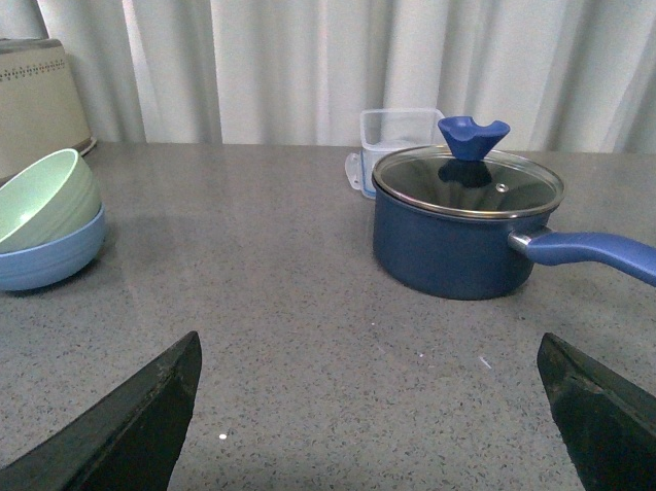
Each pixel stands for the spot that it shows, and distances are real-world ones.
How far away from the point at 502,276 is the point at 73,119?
2.368 ft

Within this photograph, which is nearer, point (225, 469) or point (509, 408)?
point (225, 469)

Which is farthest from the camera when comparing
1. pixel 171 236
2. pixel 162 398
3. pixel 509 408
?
pixel 171 236

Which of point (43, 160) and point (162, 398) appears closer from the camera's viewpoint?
point (162, 398)

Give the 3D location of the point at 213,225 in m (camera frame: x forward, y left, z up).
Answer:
(0.491, 0.137, 0.023)

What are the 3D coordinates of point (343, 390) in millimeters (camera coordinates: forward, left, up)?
(276, -10, -99)

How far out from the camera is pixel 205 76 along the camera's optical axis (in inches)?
29.44

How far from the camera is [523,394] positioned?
27.3 cm

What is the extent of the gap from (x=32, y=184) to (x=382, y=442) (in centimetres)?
41.4

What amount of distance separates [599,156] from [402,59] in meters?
0.39

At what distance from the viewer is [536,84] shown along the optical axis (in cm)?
69.0

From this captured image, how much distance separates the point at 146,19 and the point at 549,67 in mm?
665

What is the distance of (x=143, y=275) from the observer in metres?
0.40

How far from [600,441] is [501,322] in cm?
27.4

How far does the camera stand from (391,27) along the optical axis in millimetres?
675

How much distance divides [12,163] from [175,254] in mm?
349

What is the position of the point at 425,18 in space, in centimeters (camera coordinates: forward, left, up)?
(64.4, -15.4, 35.7)

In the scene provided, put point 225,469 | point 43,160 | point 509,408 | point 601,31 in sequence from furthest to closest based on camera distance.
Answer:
point 601,31, point 43,160, point 509,408, point 225,469

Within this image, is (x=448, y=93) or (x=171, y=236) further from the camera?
(x=448, y=93)

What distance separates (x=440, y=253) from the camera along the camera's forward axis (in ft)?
1.12

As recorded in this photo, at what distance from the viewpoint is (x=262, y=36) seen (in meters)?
0.69

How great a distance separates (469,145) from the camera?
34.7 cm

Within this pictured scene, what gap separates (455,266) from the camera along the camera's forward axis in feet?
1.12
